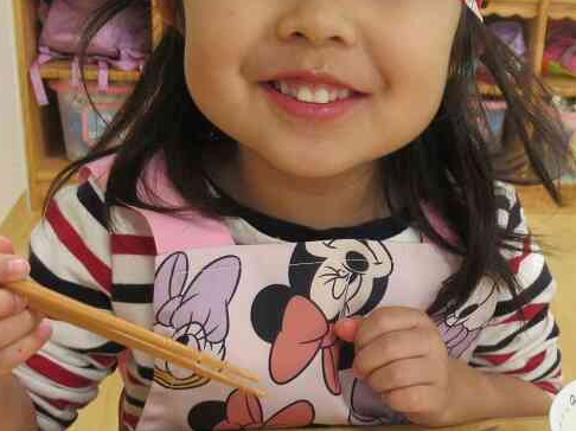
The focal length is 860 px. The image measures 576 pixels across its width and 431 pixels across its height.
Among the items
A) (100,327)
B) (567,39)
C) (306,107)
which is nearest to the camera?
(100,327)

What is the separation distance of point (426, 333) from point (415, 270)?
0.11 m

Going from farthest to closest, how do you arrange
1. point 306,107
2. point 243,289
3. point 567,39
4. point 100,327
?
1. point 567,39
2. point 243,289
3. point 306,107
4. point 100,327

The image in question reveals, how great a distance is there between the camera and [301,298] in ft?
2.86

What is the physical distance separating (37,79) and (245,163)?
82.1 inches

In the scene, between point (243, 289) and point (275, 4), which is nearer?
point (275, 4)

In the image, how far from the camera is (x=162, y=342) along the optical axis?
611 millimetres

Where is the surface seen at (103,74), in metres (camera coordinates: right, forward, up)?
(-0.56, 2.81, 0.44)

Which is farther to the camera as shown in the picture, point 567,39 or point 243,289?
point 567,39

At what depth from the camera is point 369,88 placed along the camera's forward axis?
0.71 m

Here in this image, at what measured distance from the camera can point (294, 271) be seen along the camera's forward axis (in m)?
0.87

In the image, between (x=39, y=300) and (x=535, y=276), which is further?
(x=535, y=276)

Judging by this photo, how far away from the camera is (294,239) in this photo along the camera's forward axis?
0.89 m

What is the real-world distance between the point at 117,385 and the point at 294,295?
48.3 inches

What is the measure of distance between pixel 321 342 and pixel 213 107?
0.28m

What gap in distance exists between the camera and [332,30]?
66 centimetres

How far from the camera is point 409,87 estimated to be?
71 cm

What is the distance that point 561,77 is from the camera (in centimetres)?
307

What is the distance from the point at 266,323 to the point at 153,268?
0.41 feet

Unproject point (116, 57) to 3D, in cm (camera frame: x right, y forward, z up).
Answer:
(-53, 284, 49)

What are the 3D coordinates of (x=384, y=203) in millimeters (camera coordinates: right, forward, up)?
(106, 933, 14)

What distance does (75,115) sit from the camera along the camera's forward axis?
2.97 metres

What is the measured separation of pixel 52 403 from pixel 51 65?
2167mm
